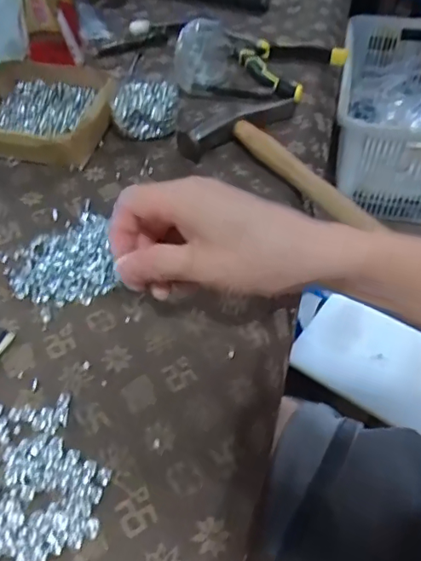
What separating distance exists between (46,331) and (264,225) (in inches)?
7.39

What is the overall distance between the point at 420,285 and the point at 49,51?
508mm

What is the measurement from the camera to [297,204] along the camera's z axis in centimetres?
47.7

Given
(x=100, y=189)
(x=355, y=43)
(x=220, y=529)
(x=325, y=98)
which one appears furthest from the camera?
(x=355, y=43)

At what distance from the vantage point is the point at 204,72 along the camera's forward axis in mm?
588

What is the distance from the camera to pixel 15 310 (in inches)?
15.36

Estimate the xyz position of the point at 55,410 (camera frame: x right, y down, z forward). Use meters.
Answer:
(-0.103, 0.087, 0.334)

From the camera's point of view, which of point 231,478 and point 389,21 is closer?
point 231,478

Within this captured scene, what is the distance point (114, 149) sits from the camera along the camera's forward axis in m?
0.513

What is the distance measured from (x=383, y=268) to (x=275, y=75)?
0.353 meters

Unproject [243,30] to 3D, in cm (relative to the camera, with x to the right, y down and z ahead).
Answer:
(4.4, -33.2, 67.1)

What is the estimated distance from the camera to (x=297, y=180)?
18.19 inches

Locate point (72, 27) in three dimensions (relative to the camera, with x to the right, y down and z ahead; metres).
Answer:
(-0.158, -0.289, 0.583)

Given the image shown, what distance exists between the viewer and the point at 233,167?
49.9cm

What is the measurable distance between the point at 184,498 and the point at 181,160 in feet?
1.060

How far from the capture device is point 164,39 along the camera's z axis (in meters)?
0.646

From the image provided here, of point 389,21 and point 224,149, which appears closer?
point 224,149

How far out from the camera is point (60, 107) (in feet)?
1.808

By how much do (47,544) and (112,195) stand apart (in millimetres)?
299

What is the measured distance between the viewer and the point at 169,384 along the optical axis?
348mm

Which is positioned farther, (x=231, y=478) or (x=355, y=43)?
(x=355, y=43)

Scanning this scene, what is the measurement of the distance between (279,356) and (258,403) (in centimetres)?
4.9

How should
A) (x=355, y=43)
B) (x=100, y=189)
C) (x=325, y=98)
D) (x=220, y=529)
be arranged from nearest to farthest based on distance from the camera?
(x=220, y=529), (x=100, y=189), (x=325, y=98), (x=355, y=43)
